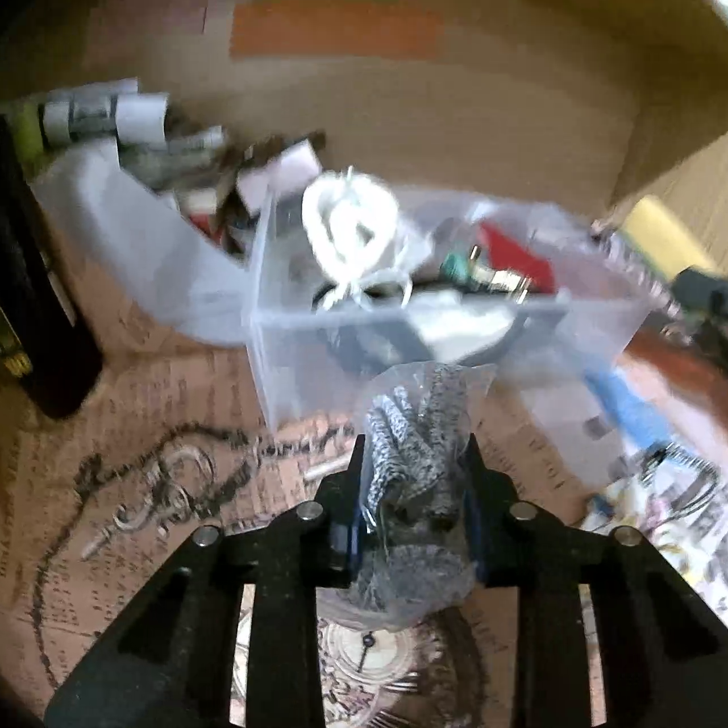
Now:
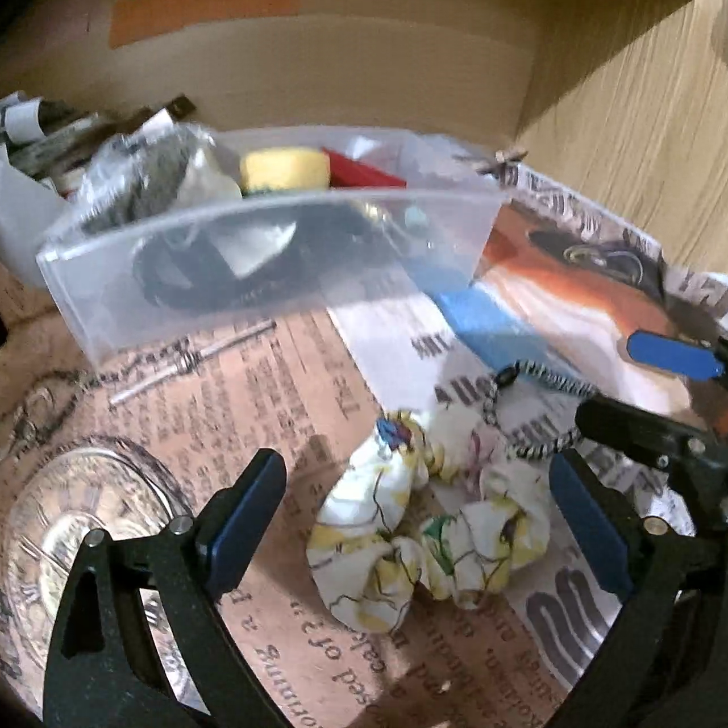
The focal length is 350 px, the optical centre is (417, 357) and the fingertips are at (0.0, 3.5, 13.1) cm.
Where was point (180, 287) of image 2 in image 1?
[381, 361]
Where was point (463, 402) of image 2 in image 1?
[631, 475]
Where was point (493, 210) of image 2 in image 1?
[641, 317]
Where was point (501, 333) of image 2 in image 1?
[640, 413]
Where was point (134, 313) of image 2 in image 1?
[325, 381]
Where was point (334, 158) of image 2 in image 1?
[494, 236]
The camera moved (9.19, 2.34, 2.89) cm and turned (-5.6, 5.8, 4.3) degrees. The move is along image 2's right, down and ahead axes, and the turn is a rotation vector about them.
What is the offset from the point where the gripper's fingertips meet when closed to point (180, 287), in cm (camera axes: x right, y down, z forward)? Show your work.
Match in image 1: (381, 361)
Lens distortion: too large to triangulate
Depth ~ 13.9 cm
Right of the camera ~ -11.5 cm
Down from the camera ~ -3.4 cm
Offset = (right, down, depth) - fingertips = (-11.5, -3.4, 13.9) - (0.0, 3.5, 13.1) = (-11.5, -6.9, 0.8) cm
Between the fingers? no
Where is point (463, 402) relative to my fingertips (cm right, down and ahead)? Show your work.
Match in image 1: (631, 475)
Lens distortion: too large to triangulate
Depth ~ 16.4 cm
Right of the camera = (x - centre x) * depth / focal length = (463 - 417) * 16.4 / 350 = 2.2 cm
Down from the camera = (y - centre y) * depth / focal length = (402 - 357) * 16.4 / 350 = 2.1 cm
Offset = (right, down, depth) - fingertips = (2.2, 2.1, 16.4) - (0.0, 3.5, 13.1) = (2.2, -1.4, 3.3) cm
Between the fingers? no
